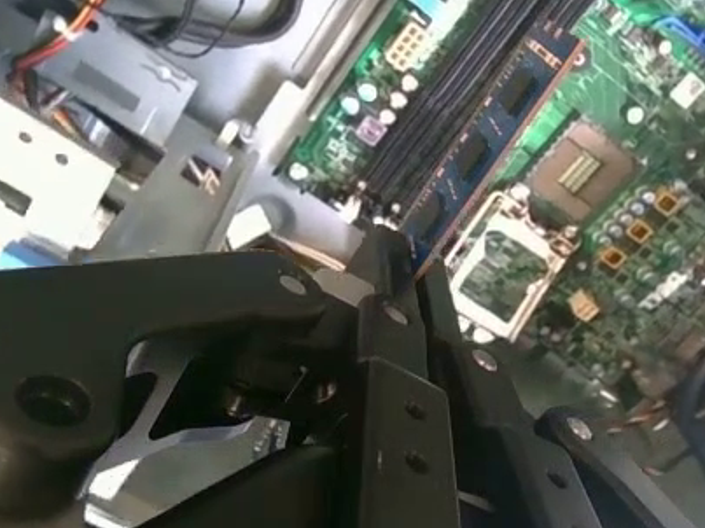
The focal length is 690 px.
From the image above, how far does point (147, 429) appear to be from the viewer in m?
0.094

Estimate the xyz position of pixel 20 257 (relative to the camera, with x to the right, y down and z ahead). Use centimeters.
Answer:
(-9.1, -0.2, 19.2)

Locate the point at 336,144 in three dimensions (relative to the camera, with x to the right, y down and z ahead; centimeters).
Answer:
(-0.7, -5.7, 33.3)

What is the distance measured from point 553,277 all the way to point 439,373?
250 millimetres

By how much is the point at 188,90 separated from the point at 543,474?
0.764 ft

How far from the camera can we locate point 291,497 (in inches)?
3.01

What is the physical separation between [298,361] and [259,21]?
0.251 meters

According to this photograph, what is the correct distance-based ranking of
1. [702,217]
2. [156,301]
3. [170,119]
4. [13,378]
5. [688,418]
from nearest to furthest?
[13,378] < [156,301] < [170,119] < [688,418] < [702,217]

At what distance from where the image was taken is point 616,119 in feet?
1.061

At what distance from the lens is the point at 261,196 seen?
0.358 m

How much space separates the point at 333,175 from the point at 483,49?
91 millimetres

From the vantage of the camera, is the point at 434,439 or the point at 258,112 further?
the point at 258,112

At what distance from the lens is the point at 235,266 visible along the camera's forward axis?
106mm

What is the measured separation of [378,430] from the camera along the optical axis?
82 mm

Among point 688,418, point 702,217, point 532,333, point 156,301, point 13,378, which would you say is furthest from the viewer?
point 532,333

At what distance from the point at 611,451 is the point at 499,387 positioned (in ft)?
0.068

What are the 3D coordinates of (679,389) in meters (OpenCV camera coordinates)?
(0.160, 0.061, 0.330)

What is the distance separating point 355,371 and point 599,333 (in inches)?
12.32

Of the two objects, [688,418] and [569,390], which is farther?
[569,390]

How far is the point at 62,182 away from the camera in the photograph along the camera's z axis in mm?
189

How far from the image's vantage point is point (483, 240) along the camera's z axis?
0.338 metres

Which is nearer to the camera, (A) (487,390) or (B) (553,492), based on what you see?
(B) (553,492)

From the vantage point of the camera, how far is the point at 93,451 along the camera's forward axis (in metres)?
0.067
